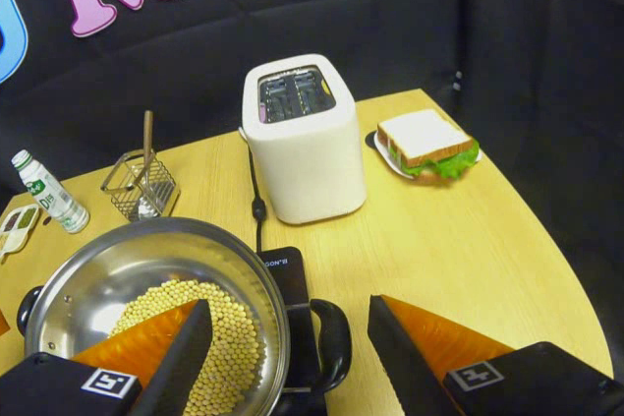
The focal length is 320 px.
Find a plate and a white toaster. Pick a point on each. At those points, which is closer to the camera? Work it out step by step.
Plate: at (385, 156), depth: about 45.4 cm
White toaster: at (304, 136), depth: about 31.6 cm
Depths: 31.6 < 45.4
Closer to the camera: white toaster
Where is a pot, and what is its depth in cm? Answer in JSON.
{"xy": [97, 273], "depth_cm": 28.9}
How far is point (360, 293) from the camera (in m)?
0.309
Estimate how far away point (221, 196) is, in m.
0.511
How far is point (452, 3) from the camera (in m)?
0.704
